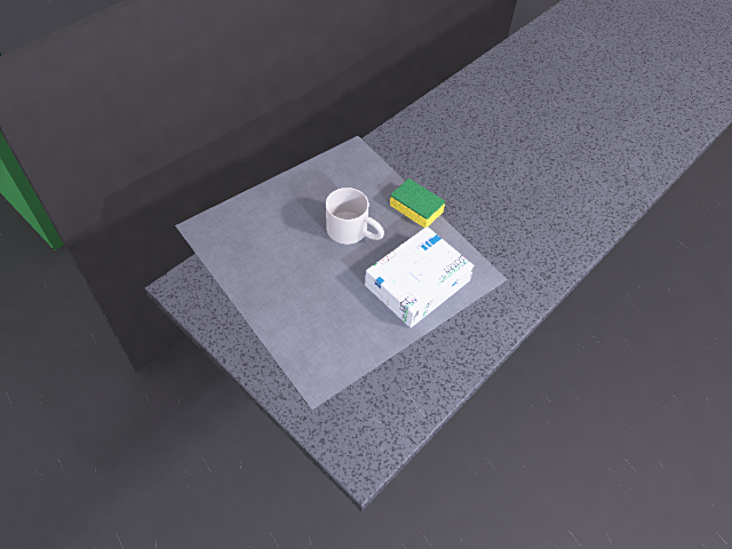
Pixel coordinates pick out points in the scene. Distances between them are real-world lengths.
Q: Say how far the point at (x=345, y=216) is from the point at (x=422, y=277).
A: 8.2 inches.
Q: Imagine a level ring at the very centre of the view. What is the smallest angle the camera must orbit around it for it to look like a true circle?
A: 35°.
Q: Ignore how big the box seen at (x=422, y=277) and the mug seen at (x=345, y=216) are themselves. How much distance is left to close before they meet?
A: 1.5 inches.
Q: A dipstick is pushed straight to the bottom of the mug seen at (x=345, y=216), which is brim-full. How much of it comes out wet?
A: 2.4 inches.
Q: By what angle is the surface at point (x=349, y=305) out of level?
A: 0°.
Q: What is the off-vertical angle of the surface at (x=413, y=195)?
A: 90°.
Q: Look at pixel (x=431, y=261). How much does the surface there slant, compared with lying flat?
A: 0°.
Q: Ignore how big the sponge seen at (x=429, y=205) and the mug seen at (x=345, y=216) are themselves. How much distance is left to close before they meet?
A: 2.4 inches.
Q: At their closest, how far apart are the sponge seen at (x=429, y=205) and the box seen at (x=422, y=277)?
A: 1.2 inches.
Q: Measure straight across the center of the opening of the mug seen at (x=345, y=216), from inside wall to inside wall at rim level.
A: 2.8 inches.
